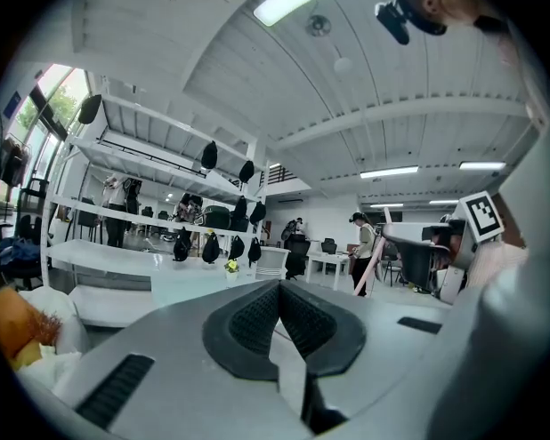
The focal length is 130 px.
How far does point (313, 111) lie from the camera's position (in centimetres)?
167.6

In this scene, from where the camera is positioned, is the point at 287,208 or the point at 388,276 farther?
the point at 287,208

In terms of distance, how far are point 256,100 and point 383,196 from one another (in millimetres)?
5270

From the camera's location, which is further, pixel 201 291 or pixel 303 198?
pixel 303 198

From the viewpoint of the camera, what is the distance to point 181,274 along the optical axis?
87.1cm

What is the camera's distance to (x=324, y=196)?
4.95 m

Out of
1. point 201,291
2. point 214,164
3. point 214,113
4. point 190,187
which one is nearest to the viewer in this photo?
point 201,291

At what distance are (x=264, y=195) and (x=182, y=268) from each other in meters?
1.20

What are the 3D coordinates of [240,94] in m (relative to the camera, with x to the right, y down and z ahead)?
(-0.499, -1.816, 1.473)

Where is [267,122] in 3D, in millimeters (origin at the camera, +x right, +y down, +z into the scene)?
(-133, -1713, 2026)

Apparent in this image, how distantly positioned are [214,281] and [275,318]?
96.8 centimetres

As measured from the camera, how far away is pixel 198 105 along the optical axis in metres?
1.37

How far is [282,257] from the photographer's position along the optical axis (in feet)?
5.63

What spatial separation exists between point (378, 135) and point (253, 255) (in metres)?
2.81

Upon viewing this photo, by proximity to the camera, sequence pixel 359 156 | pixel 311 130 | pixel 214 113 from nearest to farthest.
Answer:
pixel 214 113, pixel 311 130, pixel 359 156

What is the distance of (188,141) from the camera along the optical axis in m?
1.13

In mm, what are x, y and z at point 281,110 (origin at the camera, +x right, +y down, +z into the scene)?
(104, -1719, 1747)

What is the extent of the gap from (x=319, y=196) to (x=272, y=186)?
1.97m

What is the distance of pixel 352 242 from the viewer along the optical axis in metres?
4.17

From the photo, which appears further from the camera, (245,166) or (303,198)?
(303,198)

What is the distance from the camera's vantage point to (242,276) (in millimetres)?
1101

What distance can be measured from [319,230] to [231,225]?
4.01 meters

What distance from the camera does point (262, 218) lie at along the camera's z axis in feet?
4.96
